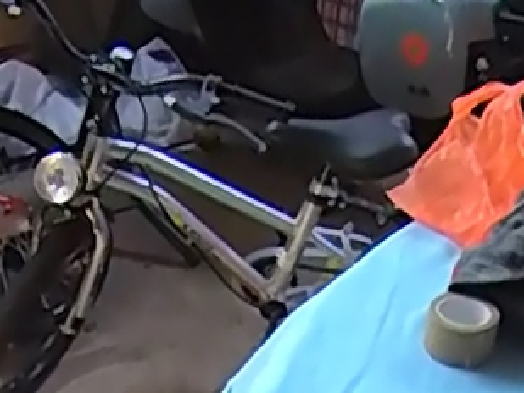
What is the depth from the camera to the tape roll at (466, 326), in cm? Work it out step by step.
Edges: (424, 323), (496, 340)
Real size across the line of sight ≈ 4.0 cm
Size in pixels = √((496 - 424)² + (340 - 323)²) = 74 px
Focal length ≈ 960 px
Depth = focal length × real size / size in pixels = 960 × 4.0 / 74 = 51.9 cm
